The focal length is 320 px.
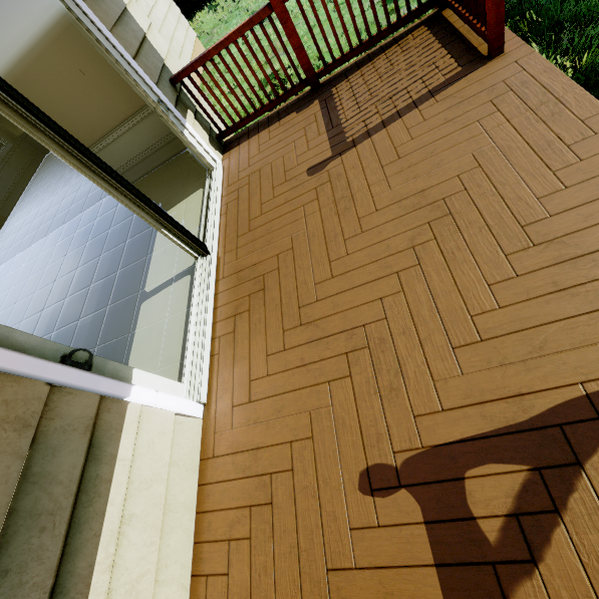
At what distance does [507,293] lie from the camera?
167cm

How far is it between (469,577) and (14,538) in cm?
176

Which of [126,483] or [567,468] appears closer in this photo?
[567,468]

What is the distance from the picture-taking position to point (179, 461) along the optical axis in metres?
2.01

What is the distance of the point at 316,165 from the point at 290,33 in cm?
145

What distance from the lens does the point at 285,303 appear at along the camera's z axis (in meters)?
2.38

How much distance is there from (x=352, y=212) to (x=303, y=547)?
2.11 meters

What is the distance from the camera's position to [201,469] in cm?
210

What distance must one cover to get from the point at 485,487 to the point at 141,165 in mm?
5421

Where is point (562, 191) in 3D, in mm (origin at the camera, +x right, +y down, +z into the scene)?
(1468, -609, 1763)

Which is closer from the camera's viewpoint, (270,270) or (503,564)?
(503,564)

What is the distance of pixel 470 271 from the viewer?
1.82 meters

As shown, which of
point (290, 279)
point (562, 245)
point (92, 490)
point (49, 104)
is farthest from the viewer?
point (49, 104)

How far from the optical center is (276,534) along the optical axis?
170cm

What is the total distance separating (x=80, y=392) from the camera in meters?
1.62

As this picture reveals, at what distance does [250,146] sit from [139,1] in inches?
184

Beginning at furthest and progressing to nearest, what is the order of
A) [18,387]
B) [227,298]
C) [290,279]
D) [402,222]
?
[227,298]
[290,279]
[402,222]
[18,387]

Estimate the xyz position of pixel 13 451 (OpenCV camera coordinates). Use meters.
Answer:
(-1.15, 0.61, 1.32)

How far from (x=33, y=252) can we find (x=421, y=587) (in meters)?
7.24

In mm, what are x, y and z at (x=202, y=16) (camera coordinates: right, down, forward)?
(-3025, -8826, 9767)

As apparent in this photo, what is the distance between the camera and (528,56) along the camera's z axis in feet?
7.57

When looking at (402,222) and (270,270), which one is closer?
(402,222)

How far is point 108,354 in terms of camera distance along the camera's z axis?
10.5 ft
